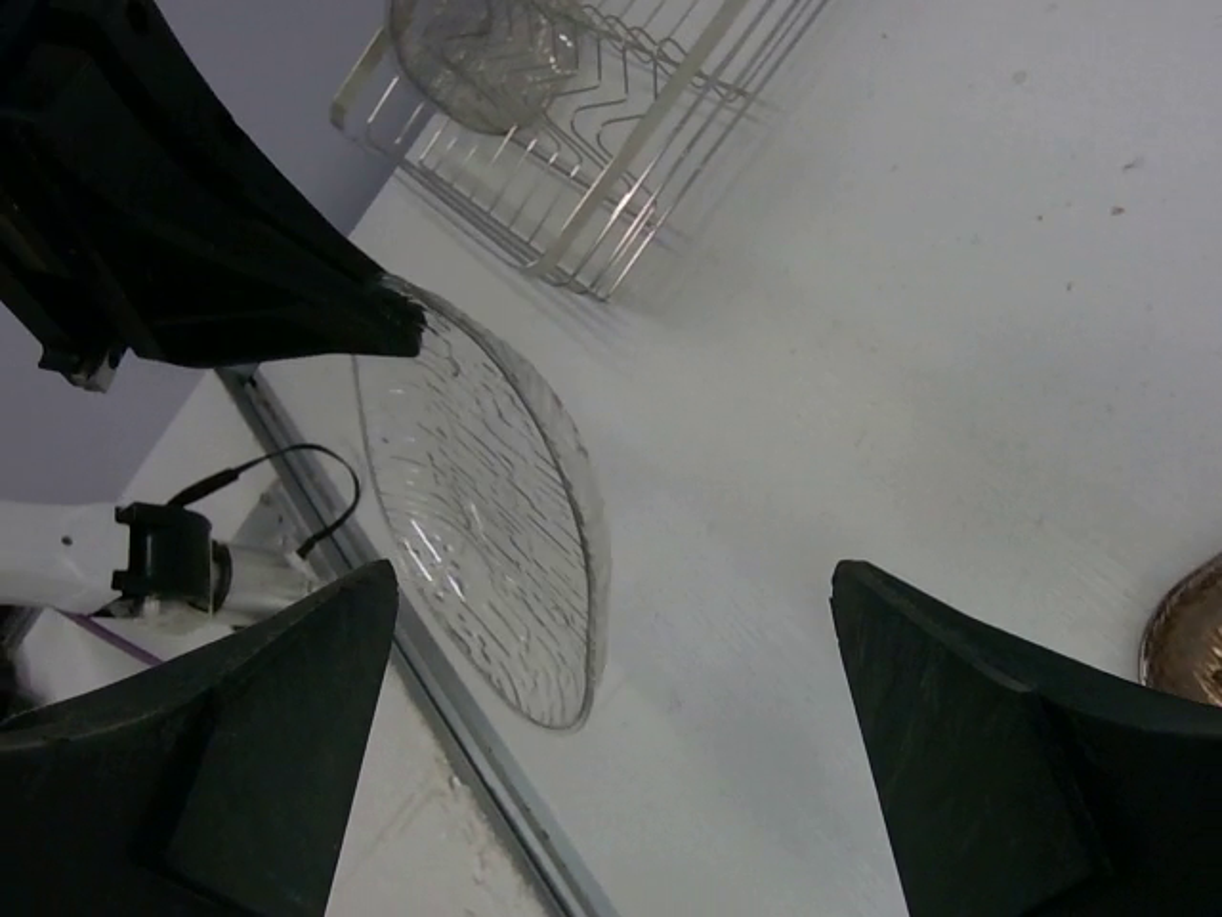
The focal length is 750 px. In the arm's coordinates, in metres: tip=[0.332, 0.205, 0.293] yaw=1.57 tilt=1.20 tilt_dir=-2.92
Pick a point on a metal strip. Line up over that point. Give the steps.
Metal strip: pixel (527, 831)
Spot straight below the gripper: (895, 652)
Error right in the picture ≈ -0.241 m
Error up in the picture ≈ -0.103 m
Picture right, in the arm's axes = (cos(yaw), sin(yaw)) = (cos(1.57), sin(1.57)) = (0.001, 1.000)
Picture up, in the arm's axes = (-sin(yaw), cos(yaw)) = (-1.000, 0.001)
Move = error right · picture right + error up · picture up = -0.241 · (0.001, 1.000) + (-0.103) · (-1.000, 0.001) = (0.103, -0.241) m
New position = tip + move = (0.332, 0.205) + (0.103, -0.241) = (0.435, -0.036) m
Length of the move = √(0.103² + (-0.241)²) = 0.262 m
Lined up before moving (within 0.02 m)? 0.262 ≥ 0.02, so no
